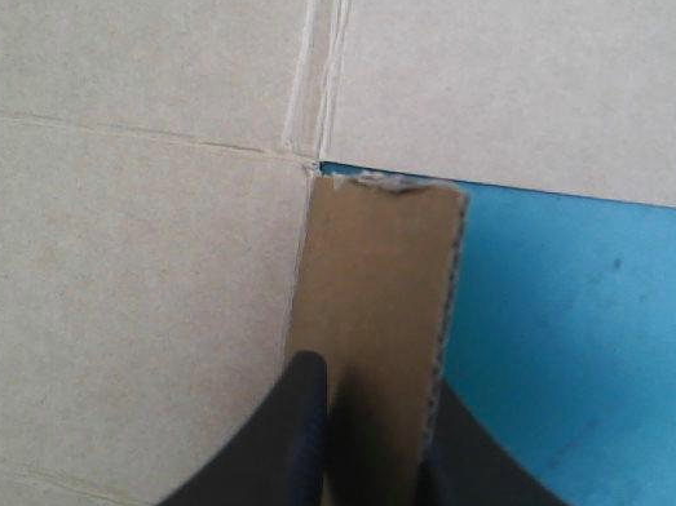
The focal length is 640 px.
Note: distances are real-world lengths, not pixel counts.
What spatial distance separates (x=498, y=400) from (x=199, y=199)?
96mm

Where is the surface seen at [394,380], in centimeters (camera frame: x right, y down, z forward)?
(0.8, 1.8, 8.9)

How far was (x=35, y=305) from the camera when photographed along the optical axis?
188 millimetres

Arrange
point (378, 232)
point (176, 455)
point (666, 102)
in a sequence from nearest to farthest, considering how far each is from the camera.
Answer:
1. point (378, 232)
2. point (666, 102)
3. point (176, 455)

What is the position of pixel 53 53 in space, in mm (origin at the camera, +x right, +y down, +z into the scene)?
(-81, -57, 185)

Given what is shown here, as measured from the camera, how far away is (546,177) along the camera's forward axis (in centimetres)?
15.9

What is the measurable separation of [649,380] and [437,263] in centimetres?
10.3

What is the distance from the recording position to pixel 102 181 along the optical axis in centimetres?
18.3

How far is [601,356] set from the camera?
157mm

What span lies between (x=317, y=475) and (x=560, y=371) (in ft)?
0.261

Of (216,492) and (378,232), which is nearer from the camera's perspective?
(216,492)

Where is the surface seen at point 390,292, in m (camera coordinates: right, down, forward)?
(0.008, 0.006, 0.093)

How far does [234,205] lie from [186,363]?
0.150 feet

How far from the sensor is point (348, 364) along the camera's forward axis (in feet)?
0.358

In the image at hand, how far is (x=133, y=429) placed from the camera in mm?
183

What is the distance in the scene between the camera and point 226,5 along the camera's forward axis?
174 mm

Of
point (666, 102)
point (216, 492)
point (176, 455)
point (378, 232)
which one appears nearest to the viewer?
point (216, 492)

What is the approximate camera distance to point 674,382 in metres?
0.154

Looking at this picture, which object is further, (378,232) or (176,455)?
(176,455)

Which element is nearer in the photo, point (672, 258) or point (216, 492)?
point (216, 492)

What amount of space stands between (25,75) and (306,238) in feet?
0.324

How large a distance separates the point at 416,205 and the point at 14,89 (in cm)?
15.1

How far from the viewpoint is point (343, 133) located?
0.169m
